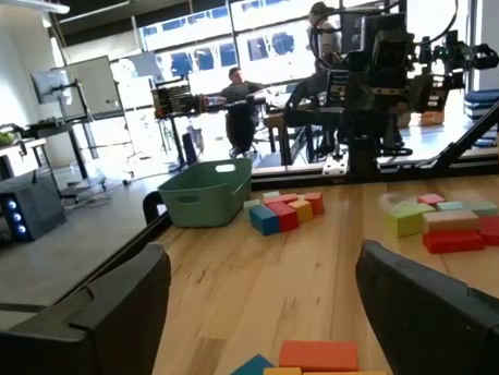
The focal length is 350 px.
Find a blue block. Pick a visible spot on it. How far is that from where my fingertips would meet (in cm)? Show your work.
Where the fingertips would meet: pixel (262, 261), depth ≈ 11.0 cm
Blue block: pixel (264, 218), depth ≈ 56.2 cm
Forward = object depth - fingertip depth = 56.2 - 11.0 = 45.2 cm
Right of the fingertips ≈ 4.5 cm
Down from the fingertips ≈ 1.1 cm
Straight-line distance = √(forward² + right² + down²) = √(45.2² + 4.5² + 1.1²) = 45.4 cm
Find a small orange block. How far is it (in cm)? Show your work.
Pixel: (317, 355)
Opposite edges: (280, 355), (356, 357)
Size in pixels = √((356 - 280)² + (357 - 355)²) = 76 px
True size ≈ 6.0 cm
Distance from the camera = focal length × true size / size in pixels = 350 × 6.0 / 76 = 27.6 cm
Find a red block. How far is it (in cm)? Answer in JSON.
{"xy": [440, 241], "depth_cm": 42.0}
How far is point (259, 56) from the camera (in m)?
3.608
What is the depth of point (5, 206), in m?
3.149
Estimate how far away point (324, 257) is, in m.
0.470
